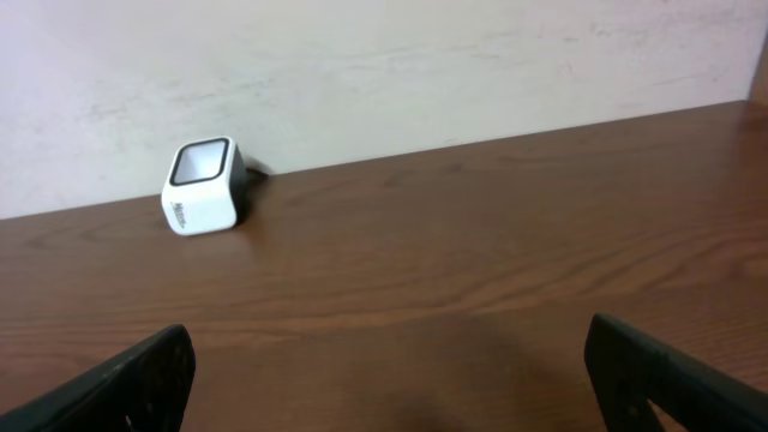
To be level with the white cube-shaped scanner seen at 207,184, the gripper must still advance 36.9 cm.
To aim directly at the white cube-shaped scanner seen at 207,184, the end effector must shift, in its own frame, down.
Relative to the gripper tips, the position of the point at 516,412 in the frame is lower.
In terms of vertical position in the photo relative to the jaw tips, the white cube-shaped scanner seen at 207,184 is further up.
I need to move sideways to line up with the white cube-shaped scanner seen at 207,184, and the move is 21.3 cm to the left.
